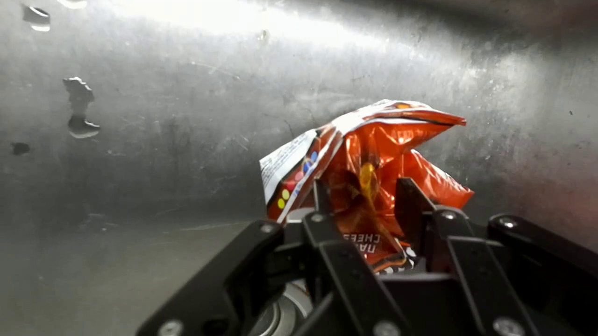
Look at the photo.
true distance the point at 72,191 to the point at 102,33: 3.6 in.
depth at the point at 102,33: 7.2 in.
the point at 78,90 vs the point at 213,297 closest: The point at 213,297.
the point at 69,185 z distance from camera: 7.7 in.
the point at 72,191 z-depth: 7.7 in.
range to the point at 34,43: 6.9 in.
